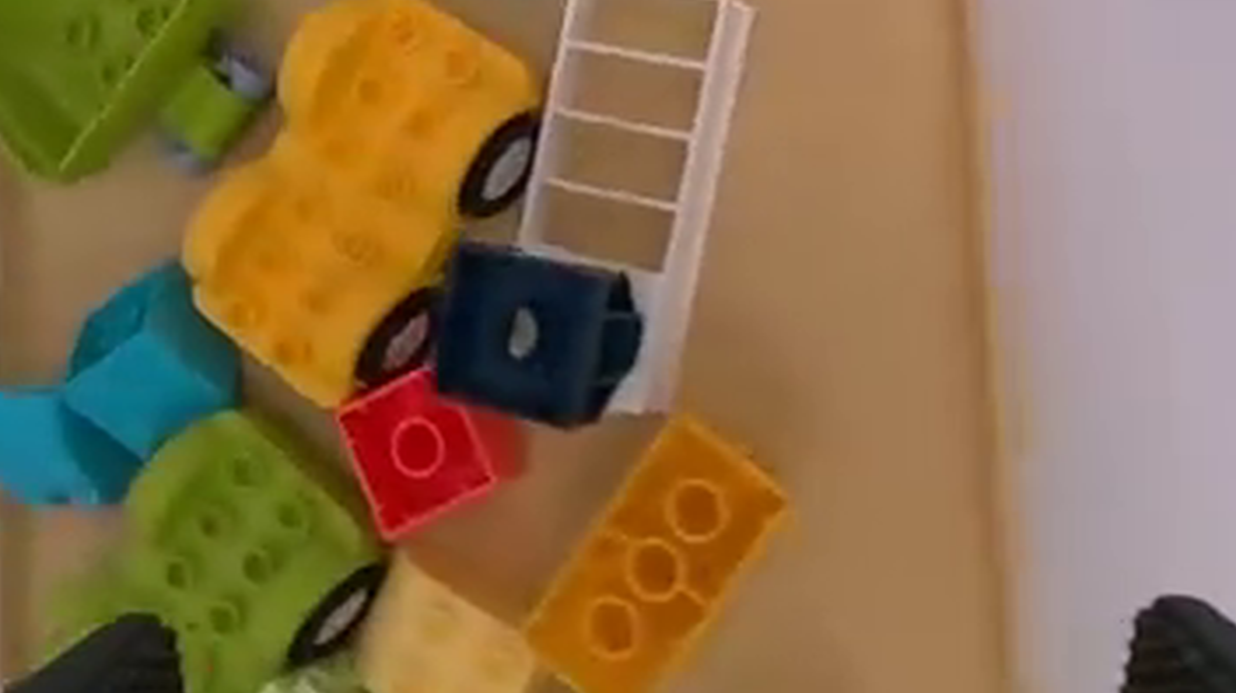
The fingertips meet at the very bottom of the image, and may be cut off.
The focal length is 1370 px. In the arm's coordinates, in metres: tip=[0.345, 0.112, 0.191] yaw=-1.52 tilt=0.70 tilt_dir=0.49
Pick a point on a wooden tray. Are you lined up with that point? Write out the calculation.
Wooden tray: at (901, 390)
Going straight down, the gripper lands at: (1000, 502)
Gap right in the image ≈ -0.021 m
Gap up in the image ≈ 0.024 m
Image right, in the arm's axes = (cos(yaw), sin(yaw)) = (cos(-1.52), sin(-1.52)) = (0.051, -0.999)
Image up, in the arm's axes = (-sin(yaw), cos(yaw)) = (0.999, 0.051)
Move = gap right × image right + gap up × image up = -0.021 × (0.051, -0.999) + 0.024 × (0.999, 0.051) = (0.023, 0.022) m
Goal = tip + move = (0.345, 0.112) + (0.023, 0.022) = (0.368, 0.134) m
Distance to move = √(0.023² + 0.022²) = 0.032 m
Lined up (within 0.02 m)? 0.032 ≥ 0.02, so no
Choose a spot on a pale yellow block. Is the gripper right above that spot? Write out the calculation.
Pale yellow block: at (449, 652)
Going straight down, the gripper lands at: (1000, 502)
Gap right in the image ≈ -0.126 m
Gap up in the image ≈ -0.035 m
Image right, in the arm's axes = (cos(yaw), sin(yaw)) = (cos(-1.52), sin(-1.52)) = (0.051, -0.999)
Image up, in the arm's axes = (-sin(yaw), cos(yaw)) = (0.999, 0.051)
Move = gap right × image right + gap up × image up = -0.126 × (0.051, -0.999) + (-0.035) × (0.999, 0.051) = (-0.041, 0.124) m
Goal = tip + move = (0.345, 0.112) + (-0.041, 0.124) = (0.304, 0.236) m
Distance to move = √((-0.041)² + 0.124²) = 0.131 m
Lined up (within 0.02 m)? 0.131 ≥ 0.02, so no
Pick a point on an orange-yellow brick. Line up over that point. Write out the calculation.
Orange-yellow brick: at (656, 568)
Going straight down, the gripper lands at: (1000, 502)
Gap right in the image ≈ -0.074 m
Gap up in the image ≈ -0.014 m
Image right, in the arm's axes = (cos(yaw), sin(yaw)) = (cos(-1.52), sin(-1.52)) = (0.051, -0.999)
Image up, in the arm's axes = (-sin(yaw), cos(yaw)) = (0.999, 0.051)
Move = gap right × image right + gap up × image up = -0.074 × (0.051, -0.999) + (-0.014) × (0.999, 0.051) = (-0.018, 0.073) m
Goal = tip + move = (0.345, 0.112) + (-0.018, 0.073) = (0.327, 0.185) m
Distance to move = √((-0.018)² + 0.073²) = 0.075 m
Lined up already (within 0.02 m)? 0.075 ≥ 0.02, so no
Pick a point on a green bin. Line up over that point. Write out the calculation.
Green bin: at (68, 12)
Going straight down, the gripper lands at: (1000, 502)
Gap right in the image ≈ -0.222 m
Gap up in the image ≈ 0.122 m
Image right, in the arm's axes = (cos(yaw), sin(yaw)) = (cos(-1.52), sin(-1.52)) = (0.051, -0.999)
Image up, in the arm's axes = (-sin(yaw), cos(yaw)) = (0.999, 0.051)
Move = gap right × image right + gap up × image up = -0.222 × (0.051, -0.999) + 0.122 × (0.999, 0.051) = (0.111, 0.228) m
Goal = tip + move = (0.345, 0.112) + (0.111, 0.228) = (0.456, 0.340) m
Distance to move = √(0.111² + 0.228²) = 0.254 m
Lined up already (within 0.02 m)? 0.254 ≥ 0.02, so no
